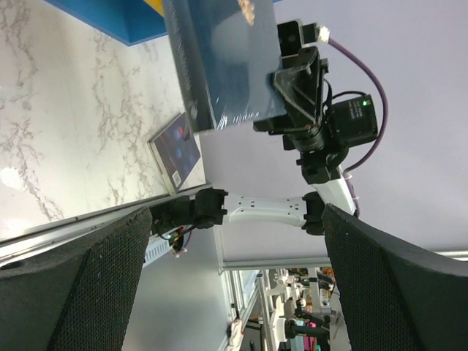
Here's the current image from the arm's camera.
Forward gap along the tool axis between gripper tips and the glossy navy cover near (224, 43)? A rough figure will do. about 0.12 m
